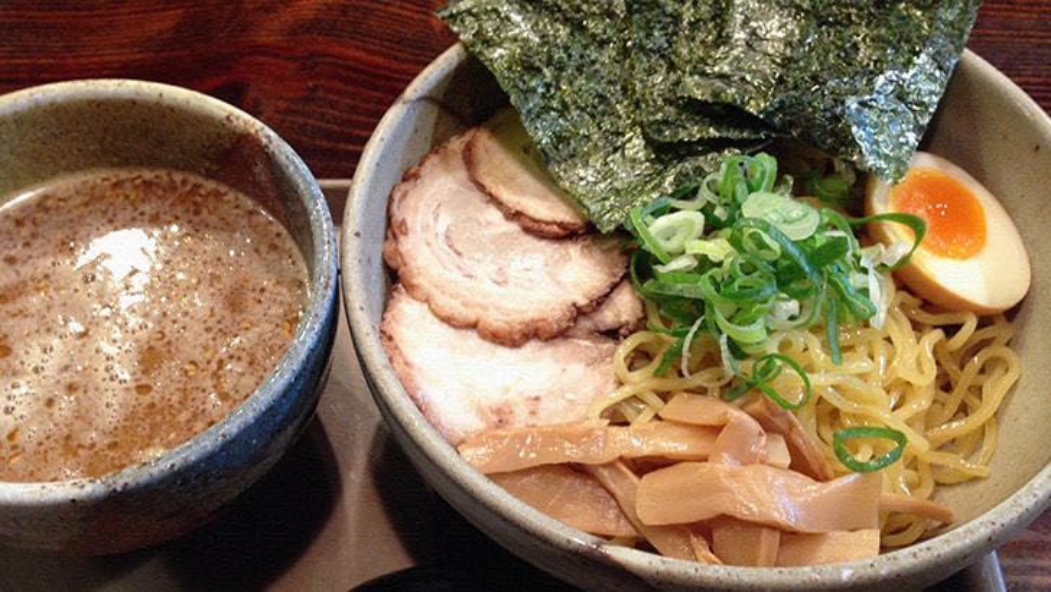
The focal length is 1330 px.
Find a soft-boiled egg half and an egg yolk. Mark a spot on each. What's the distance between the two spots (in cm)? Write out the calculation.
Soft-boiled egg half: pixel (953, 237), depth ~ 39.1 cm
Egg yolk: pixel (943, 212), depth ~ 39.7 cm
Offset across the image ~ 0.8 cm
Depth offset = 39.7 - 39.1 = 0.6 cm
Total distance = sqrt(offset across the image**2 + depth offset**2) = sqrt(0.8**2 + 0.6**2) = 1.0 cm
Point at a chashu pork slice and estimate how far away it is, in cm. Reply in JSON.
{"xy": [491, 256], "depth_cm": 39.3}
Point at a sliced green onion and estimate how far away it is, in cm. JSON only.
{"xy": [868, 435], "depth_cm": 34.9}
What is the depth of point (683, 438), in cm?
34.9
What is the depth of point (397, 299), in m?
0.377
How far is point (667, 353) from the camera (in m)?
0.365
